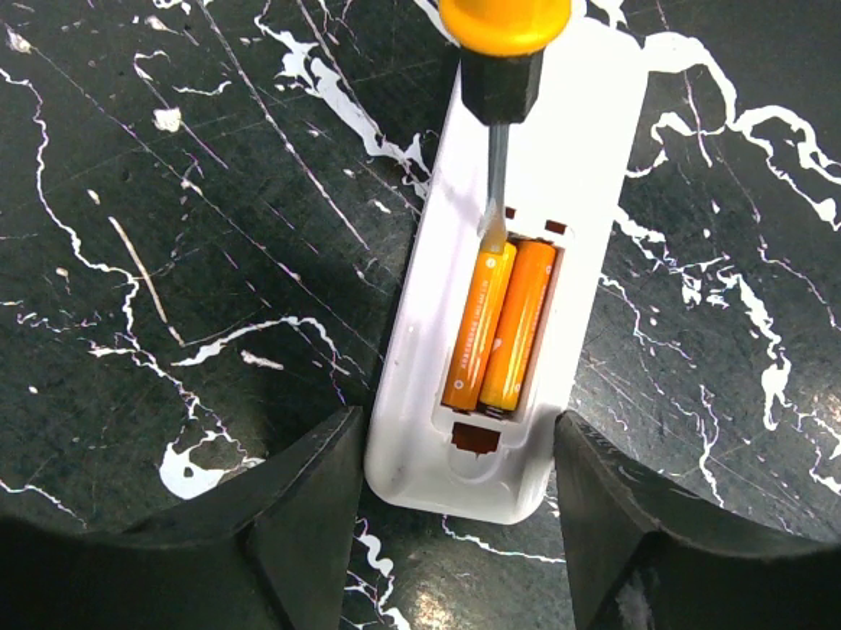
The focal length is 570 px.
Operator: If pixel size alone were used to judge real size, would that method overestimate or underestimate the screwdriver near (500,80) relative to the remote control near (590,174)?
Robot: overestimate
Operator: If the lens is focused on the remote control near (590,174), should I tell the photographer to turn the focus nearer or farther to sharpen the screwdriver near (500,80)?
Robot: nearer
